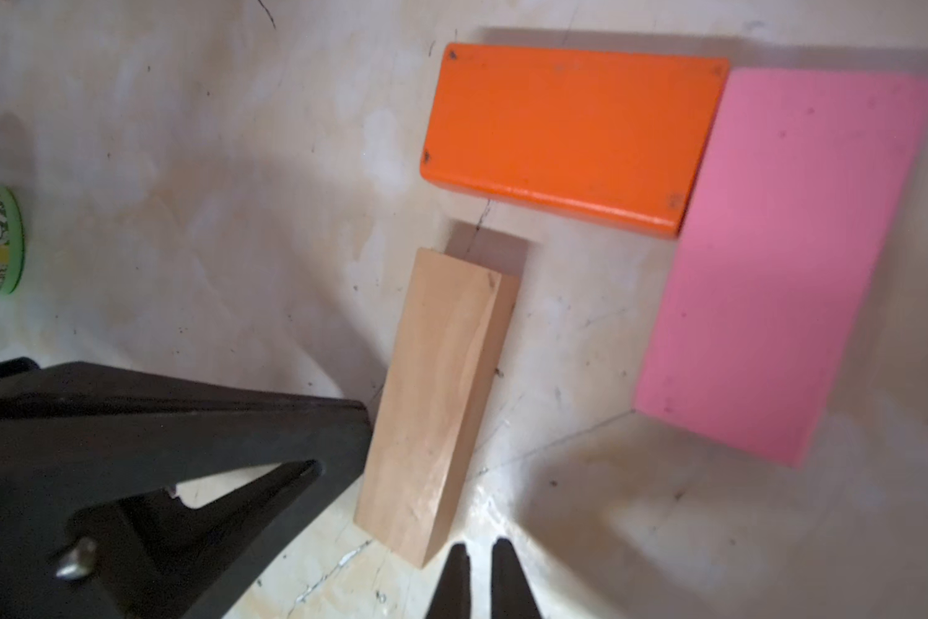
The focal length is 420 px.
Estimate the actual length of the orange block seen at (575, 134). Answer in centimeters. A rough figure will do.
6 centimeters

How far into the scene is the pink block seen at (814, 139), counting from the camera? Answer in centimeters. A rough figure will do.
7 centimeters

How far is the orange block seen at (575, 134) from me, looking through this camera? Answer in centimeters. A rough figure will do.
8 centimeters

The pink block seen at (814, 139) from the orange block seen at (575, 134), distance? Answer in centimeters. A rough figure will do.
4 centimeters

